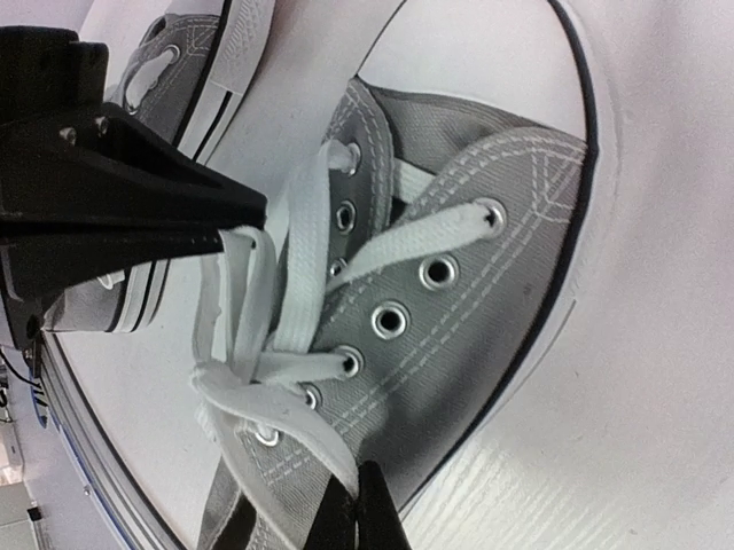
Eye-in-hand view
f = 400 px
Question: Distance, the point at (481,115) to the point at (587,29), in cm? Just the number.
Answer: 7.5

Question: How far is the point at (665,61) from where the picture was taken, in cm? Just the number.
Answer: 9.2

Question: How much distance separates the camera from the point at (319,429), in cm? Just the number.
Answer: 8.6

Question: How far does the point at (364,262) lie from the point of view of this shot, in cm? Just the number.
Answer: 9.1

